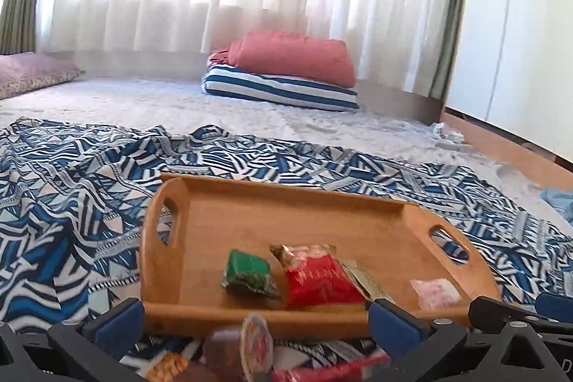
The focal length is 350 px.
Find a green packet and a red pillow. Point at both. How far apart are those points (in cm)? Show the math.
Green packet: pixel (248, 270), depth ≈ 26.6 cm
Red pillow: pixel (289, 56), depth ≈ 132.4 cm
Gap in the image plane ≈ 71.8 cm
Depth gap = 132.4 − 26.6 = 105.8 cm
Total distance = √(gap in the image plane² + depth gap²) = √(71.8² + 105.8²) = 127.9 cm
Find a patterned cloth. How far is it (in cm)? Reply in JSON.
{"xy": [6, 225], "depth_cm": 30.2}
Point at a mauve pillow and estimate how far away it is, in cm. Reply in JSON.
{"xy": [0, 77], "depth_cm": 96.0}
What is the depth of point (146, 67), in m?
1.547
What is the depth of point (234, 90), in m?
1.283
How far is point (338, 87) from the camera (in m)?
1.387
